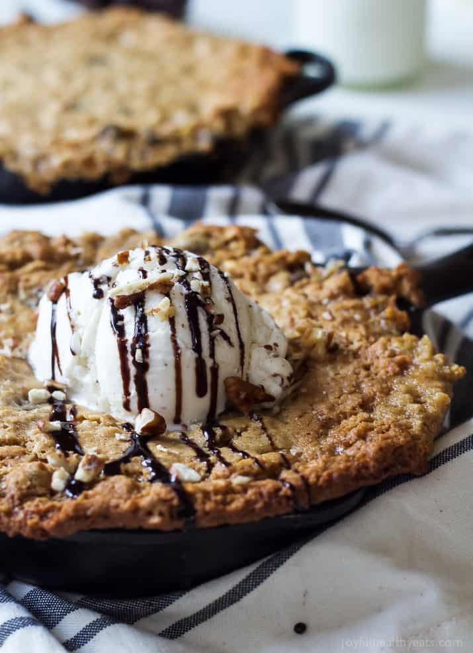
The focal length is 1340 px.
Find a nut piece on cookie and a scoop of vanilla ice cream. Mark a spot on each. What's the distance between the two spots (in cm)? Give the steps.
Nut piece on cookie: pixel (245, 394), depth ≈ 34.0 cm
Scoop of vanilla ice cream: pixel (156, 336), depth ≈ 33.7 cm
Offset in the image plane ≈ 2.7 cm
Depth offset = 34.0 − 33.7 = 0.3 cm
Total distance = √(offset in the image plane² + depth offset²) = √(2.7² + 0.3²) = 2.7 cm
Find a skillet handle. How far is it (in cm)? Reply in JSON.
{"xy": [307, 76], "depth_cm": 54.5}
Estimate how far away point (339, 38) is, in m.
0.589
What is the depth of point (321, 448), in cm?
33.1
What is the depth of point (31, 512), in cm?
31.0
